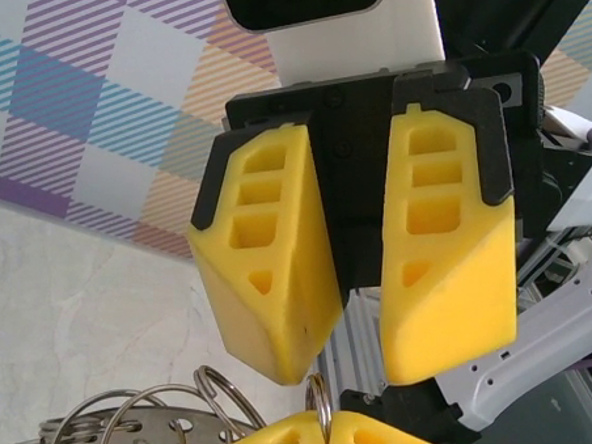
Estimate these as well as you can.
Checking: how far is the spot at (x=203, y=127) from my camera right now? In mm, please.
~643 mm.
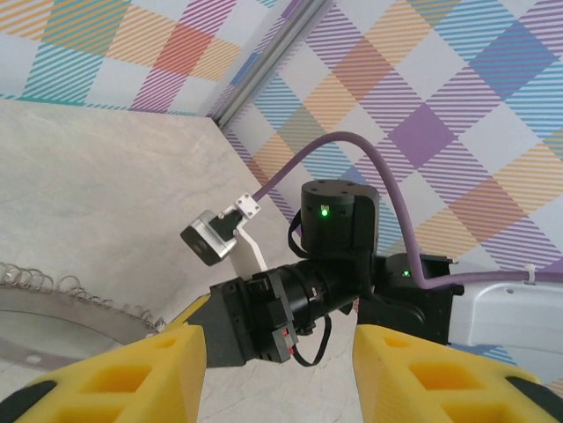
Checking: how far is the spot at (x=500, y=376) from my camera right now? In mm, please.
~63 mm.
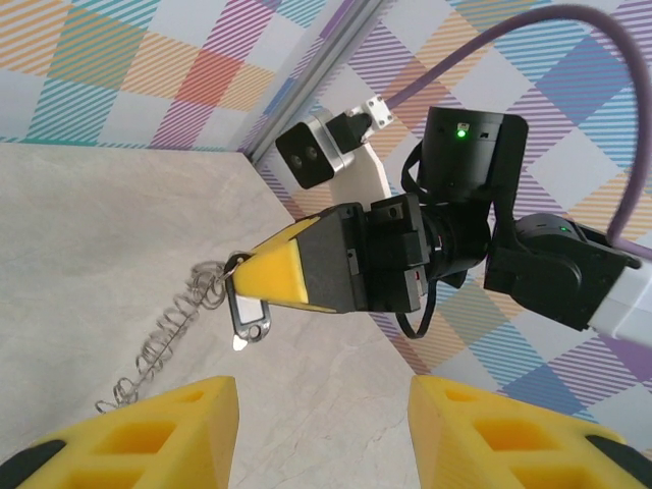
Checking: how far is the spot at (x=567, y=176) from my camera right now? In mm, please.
~594 mm.
